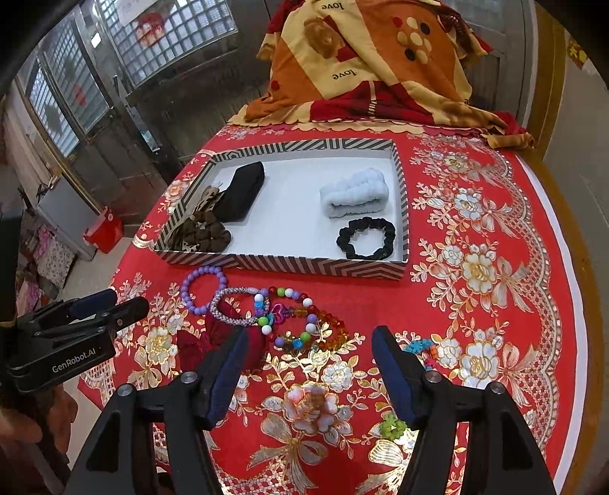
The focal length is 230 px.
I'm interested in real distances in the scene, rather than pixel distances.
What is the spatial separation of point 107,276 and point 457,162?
254.9 centimetres

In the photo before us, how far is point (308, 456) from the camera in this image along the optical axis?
163 millimetres

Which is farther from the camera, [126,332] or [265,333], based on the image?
[126,332]

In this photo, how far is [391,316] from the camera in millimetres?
217

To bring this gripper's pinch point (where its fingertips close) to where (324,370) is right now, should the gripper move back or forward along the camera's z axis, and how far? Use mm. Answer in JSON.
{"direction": "forward", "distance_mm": 75}

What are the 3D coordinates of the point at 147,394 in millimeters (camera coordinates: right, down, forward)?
(-60, 47, 64)

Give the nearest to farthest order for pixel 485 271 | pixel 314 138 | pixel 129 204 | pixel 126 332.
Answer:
pixel 485 271
pixel 126 332
pixel 314 138
pixel 129 204

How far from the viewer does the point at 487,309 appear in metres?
0.194

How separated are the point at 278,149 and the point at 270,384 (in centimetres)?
35.5

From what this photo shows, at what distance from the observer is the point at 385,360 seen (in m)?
0.095

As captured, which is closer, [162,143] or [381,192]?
[381,192]

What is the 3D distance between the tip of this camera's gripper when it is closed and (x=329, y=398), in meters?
0.102

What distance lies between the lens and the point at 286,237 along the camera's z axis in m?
0.289

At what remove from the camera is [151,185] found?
1138 millimetres

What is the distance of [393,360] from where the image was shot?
0.087 m

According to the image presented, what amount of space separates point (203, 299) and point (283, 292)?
10.6 cm

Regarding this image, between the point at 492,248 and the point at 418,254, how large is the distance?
0.358 ft

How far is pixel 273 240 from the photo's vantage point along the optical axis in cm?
29.1

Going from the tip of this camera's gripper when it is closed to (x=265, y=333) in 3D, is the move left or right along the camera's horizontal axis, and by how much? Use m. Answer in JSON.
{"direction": "left", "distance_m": 0.041}

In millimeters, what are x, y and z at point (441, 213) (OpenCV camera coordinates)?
(178, -74, 267)

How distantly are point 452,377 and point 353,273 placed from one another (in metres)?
0.146

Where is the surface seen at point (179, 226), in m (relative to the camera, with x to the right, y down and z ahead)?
(-0.183, -0.063, 0.300)

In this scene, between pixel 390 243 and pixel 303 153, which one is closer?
pixel 390 243

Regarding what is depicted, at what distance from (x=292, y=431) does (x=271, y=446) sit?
0.026 meters

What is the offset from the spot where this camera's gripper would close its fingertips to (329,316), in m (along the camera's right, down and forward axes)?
(0.021, 0.009, 0.098)

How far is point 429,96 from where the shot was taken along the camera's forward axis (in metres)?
0.355

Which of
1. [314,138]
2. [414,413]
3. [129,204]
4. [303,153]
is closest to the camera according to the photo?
[414,413]
